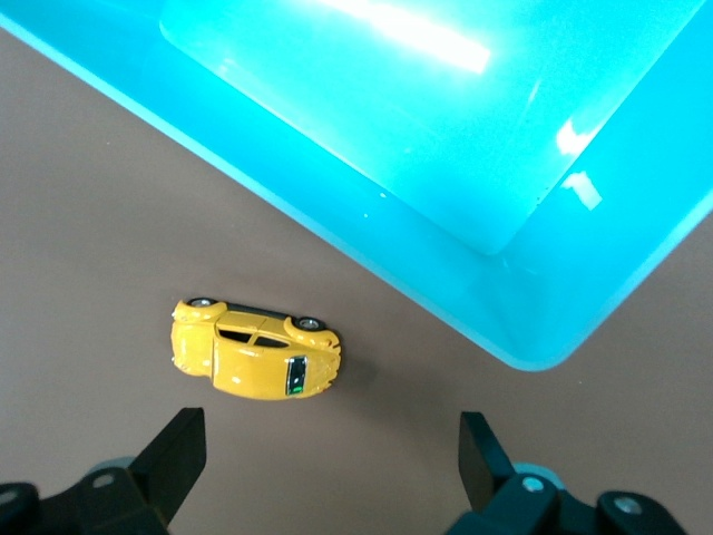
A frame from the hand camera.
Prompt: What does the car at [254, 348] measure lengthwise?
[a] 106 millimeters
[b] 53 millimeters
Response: [a]

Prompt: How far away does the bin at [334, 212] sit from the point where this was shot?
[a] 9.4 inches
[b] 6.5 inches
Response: [b]

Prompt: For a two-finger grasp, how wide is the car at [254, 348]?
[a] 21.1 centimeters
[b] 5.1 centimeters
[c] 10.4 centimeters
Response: [b]

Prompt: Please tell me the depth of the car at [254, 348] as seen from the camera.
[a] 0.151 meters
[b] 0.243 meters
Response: [b]

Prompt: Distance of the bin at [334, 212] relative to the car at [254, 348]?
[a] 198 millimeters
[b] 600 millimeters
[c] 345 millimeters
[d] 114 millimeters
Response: [d]

